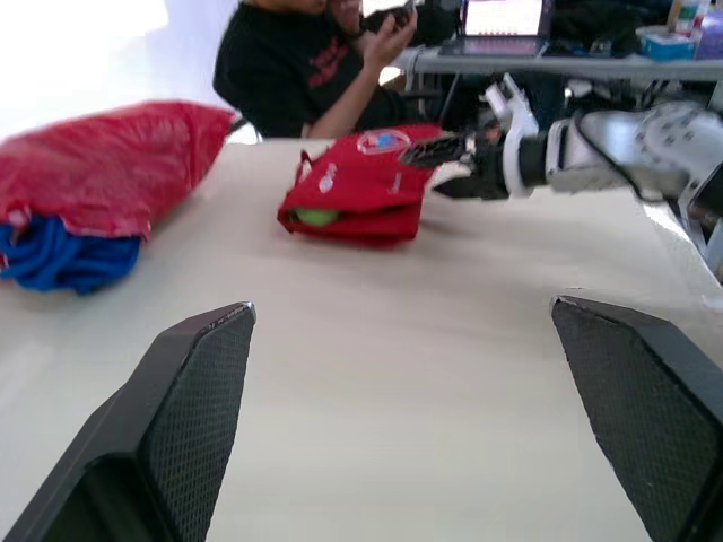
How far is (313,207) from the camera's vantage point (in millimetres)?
454

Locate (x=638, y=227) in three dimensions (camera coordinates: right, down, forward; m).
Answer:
(0.289, -0.049, 0.462)

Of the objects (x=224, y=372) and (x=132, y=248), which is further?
(x=132, y=248)

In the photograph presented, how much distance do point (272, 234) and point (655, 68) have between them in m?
1.228

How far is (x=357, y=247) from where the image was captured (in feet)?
1.537

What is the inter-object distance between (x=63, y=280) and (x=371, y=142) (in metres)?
0.339

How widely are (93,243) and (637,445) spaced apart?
0.451 meters

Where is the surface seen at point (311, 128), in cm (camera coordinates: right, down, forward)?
(-11.4, -31.4, 95.4)

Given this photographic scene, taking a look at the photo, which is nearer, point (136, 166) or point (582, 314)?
point (582, 314)

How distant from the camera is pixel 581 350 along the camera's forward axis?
9.2 cm

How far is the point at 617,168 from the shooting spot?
1.079ft

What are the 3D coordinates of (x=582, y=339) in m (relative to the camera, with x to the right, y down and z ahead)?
(0.045, 0.014, 0.092)

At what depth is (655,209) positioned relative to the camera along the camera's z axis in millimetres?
484

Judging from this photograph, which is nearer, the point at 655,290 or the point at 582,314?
the point at 582,314

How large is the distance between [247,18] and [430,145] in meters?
0.715

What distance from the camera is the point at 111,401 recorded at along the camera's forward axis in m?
0.066

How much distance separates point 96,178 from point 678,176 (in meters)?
0.502

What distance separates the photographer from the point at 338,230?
0.467 metres

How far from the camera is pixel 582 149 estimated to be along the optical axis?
0.343 meters

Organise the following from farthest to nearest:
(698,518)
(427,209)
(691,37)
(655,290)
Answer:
(691,37) → (427,209) → (655,290) → (698,518)

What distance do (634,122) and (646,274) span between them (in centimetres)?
14.9

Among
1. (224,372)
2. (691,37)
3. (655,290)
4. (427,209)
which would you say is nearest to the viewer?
(224,372)

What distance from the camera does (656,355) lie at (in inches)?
2.69
